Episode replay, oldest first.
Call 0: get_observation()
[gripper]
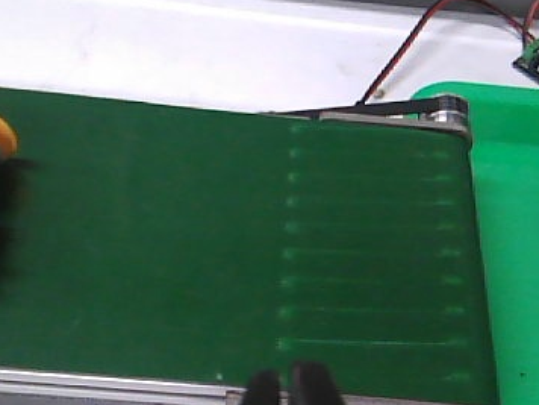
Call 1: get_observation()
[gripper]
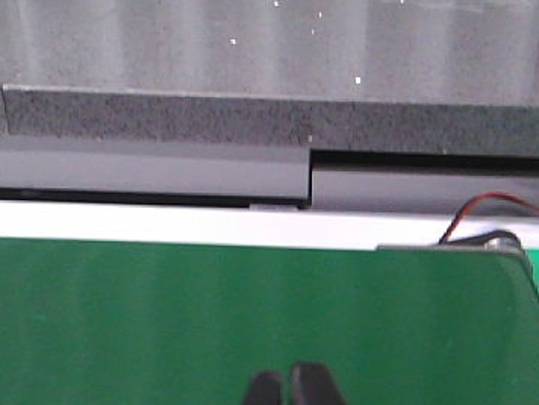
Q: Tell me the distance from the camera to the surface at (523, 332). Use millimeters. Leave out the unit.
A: 321
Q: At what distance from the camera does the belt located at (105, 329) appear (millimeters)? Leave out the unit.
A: 324
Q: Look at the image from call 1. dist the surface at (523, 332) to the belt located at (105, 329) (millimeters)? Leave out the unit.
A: 181
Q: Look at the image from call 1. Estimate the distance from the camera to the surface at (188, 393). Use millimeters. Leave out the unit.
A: 287
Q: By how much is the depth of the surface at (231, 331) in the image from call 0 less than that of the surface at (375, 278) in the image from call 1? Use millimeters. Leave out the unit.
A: 58
